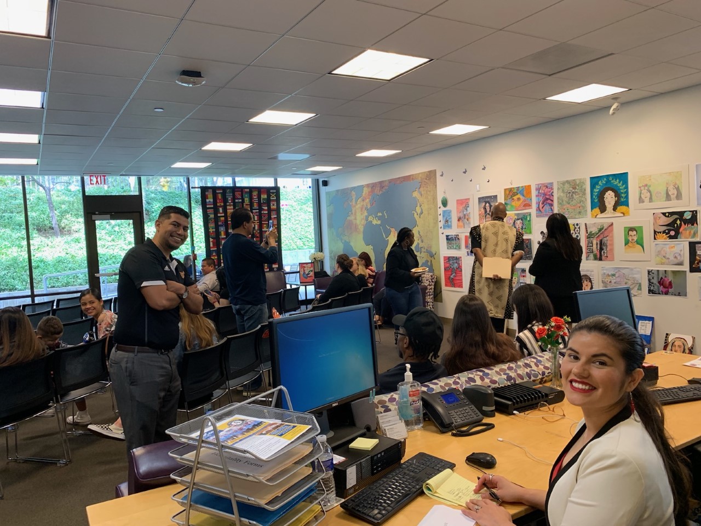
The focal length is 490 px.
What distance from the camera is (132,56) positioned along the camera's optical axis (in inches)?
130

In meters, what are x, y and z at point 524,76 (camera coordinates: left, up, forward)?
(-1.51, 1.62, 4.25)

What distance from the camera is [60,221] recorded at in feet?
29.4

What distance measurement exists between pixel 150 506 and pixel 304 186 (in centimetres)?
1026

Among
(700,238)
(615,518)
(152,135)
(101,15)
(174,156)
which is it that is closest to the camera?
(615,518)

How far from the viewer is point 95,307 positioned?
4.82m

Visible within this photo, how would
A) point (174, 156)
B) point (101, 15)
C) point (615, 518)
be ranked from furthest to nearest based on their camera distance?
point (174, 156) > point (101, 15) > point (615, 518)

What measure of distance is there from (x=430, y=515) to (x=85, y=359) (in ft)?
10.7

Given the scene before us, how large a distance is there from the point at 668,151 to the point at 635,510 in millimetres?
4989

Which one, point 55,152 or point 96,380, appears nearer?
point 96,380

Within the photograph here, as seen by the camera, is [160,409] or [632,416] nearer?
[632,416]

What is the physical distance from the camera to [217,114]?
497 cm

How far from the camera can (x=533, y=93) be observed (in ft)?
15.8

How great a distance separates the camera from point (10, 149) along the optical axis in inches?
243

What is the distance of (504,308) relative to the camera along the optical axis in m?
5.02

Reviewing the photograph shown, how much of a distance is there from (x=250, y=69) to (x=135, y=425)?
8.58ft

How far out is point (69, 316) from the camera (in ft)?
19.4

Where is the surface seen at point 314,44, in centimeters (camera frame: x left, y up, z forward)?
(24, 147, 328)

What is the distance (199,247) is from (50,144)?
4.31 m

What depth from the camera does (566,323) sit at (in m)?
2.69

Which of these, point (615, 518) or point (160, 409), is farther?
point (160, 409)

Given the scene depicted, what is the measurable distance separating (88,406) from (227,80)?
11.3ft

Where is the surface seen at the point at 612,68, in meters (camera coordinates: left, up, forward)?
(-2.22, 1.65, 4.14)
